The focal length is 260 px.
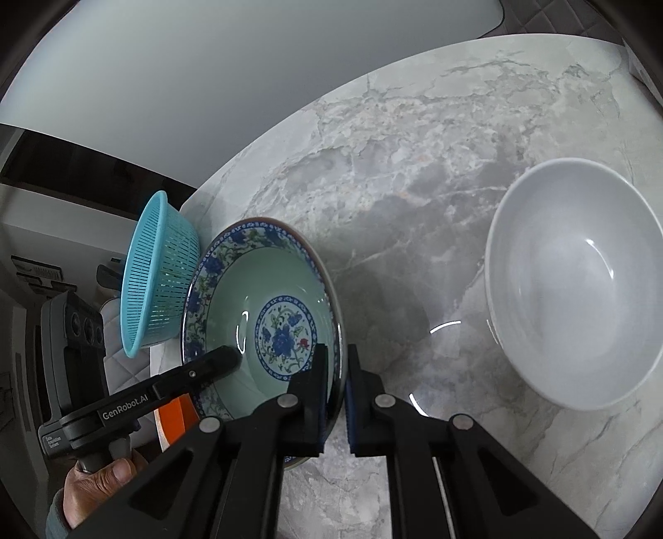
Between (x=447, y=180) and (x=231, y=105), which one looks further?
(x=231, y=105)

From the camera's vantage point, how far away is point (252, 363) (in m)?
0.182

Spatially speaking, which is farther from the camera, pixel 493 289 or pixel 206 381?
pixel 206 381

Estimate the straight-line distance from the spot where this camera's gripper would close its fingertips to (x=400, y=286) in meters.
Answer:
0.069

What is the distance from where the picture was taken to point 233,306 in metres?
0.187

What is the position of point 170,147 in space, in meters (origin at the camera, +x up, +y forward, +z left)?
(0.526, 0.702, 0.606)

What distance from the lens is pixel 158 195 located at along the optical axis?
300 millimetres

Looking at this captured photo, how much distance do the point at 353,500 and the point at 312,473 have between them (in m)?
0.045

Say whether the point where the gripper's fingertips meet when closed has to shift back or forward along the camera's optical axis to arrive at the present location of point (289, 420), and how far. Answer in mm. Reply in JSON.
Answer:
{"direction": "back", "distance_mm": 54}

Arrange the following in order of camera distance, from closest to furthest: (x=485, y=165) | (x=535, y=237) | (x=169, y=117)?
(x=535, y=237), (x=485, y=165), (x=169, y=117)

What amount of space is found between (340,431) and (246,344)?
99mm

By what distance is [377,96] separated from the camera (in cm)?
20.4

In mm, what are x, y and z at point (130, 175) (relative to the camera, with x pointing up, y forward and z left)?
(1544, 2409, 2789)

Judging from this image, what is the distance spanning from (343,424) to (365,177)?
0.198m

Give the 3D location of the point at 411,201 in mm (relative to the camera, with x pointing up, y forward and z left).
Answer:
(62, 170, -57)

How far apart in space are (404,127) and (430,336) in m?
0.171

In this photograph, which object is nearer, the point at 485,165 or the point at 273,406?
the point at 273,406

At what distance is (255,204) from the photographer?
0.280m

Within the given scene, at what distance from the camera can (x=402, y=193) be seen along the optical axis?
17.5 cm

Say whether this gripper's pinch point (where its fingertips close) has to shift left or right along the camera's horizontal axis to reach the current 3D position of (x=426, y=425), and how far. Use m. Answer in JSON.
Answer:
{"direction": "right", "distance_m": 0.029}

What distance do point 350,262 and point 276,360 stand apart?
3.58 inches

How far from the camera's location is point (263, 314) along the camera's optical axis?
0.591ft

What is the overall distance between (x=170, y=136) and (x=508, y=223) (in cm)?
100.3

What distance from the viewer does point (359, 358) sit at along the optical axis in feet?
0.572

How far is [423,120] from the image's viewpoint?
172mm

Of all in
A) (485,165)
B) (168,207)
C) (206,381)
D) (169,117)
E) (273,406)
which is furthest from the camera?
(169,117)

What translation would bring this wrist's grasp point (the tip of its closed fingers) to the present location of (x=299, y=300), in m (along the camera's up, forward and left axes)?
(0.028, 0.036, 0.023)
